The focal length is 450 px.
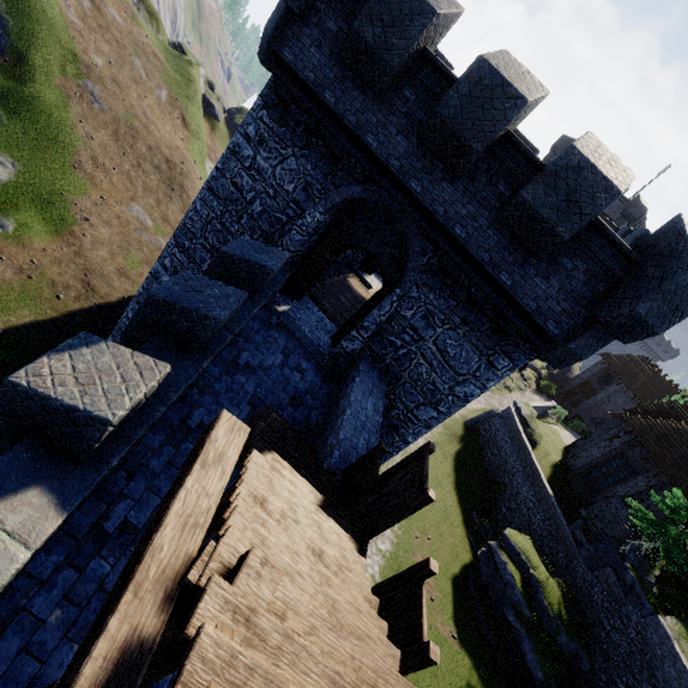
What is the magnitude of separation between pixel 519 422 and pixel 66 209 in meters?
36.6

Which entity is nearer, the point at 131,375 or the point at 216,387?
the point at 131,375

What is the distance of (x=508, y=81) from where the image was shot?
369 inches

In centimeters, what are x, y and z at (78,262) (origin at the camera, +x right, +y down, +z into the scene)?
(-1392, -422, 2259)

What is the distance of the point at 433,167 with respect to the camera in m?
10.6

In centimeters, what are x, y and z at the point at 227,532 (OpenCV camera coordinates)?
(-81, 131, 300)

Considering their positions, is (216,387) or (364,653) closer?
(364,653)

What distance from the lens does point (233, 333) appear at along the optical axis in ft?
29.7

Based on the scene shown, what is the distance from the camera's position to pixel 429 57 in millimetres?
10197

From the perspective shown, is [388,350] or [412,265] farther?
[388,350]

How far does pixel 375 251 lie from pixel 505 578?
2207cm

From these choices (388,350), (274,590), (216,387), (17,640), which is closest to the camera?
(274,590)

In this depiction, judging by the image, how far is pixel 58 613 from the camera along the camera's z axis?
4803mm

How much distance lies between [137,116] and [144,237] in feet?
39.8

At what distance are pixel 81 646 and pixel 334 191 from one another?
1132 cm

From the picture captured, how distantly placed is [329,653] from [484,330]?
9.83 metres

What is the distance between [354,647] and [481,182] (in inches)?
385

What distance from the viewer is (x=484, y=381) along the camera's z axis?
11.9 metres

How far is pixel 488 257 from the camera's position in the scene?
10.7 m

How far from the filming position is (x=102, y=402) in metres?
4.83

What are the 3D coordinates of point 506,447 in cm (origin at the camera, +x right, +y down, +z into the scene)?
(1276, 832, 3684)

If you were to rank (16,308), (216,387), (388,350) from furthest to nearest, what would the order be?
(16,308), (388,350), (216,387)

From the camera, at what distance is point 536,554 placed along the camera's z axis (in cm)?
2822
